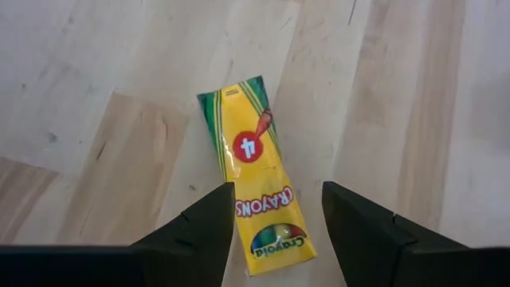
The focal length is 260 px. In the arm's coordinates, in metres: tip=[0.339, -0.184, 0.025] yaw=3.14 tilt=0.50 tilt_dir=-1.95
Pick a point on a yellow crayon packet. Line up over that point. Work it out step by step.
Yellow crayon packet: pixel (258, 178)
Where the gripper would land: (272, 189)
Gap right in the image ≈ -0.007 m
Gap up in the image ≈ 0.004 m
Image right, in the arm's axes = (cos(yaw), sin(yaw)) = (cos(3.14), sin(3.14)) = (-1.000, 0.002)
Image up, in the arm's axes = (-sin(yaw), cos(yaw)) = (-0.002, -1.000)
Move = gap right × image right + gap up × image up = -0.007 × (-1.000, 0.002) + 0.004 × (-0.002, -1.000) = (0.007, -0.004) m
New position = tip + move = (0.339, -0.184) + (0.007, -0.004) = (0.346, -0.188) m
Distance to move = √(0.007² + (-0.004)²) = 0.008 m
Lined up to begin with (within 0.02 m)? 0.008 < 0.02, so yes
